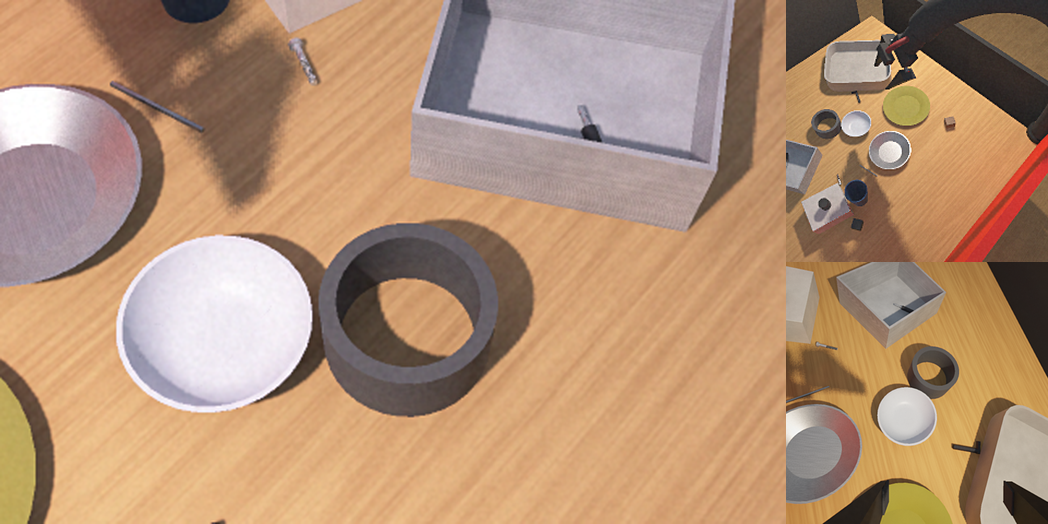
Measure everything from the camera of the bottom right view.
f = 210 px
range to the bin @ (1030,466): 41.4 centimetres
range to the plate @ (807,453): 33.3 centimetres
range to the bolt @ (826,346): 40.2 centimetres
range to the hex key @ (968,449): 39.1 centimetres
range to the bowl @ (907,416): 39.1 centimetres
